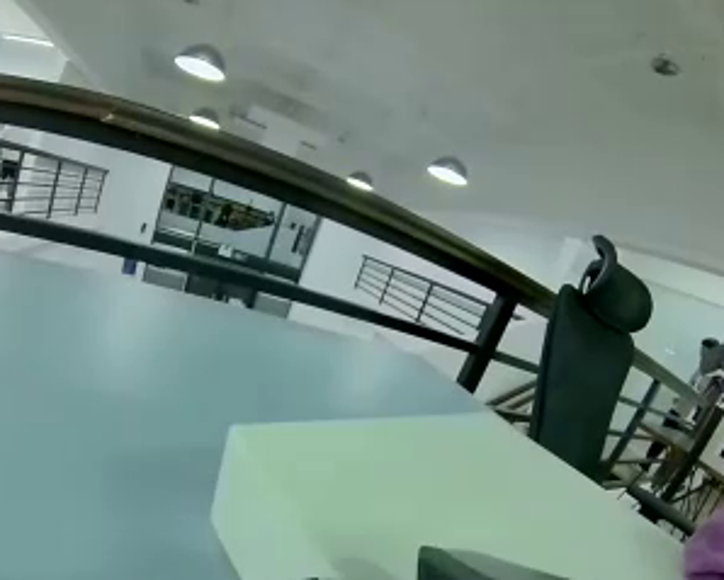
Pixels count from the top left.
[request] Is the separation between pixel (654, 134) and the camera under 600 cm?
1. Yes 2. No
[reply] 1. Yes
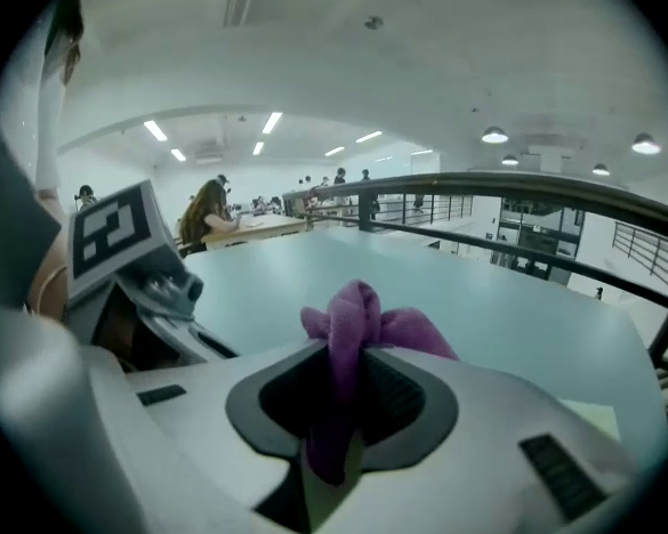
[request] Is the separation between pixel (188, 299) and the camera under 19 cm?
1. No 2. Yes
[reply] 2. Yes
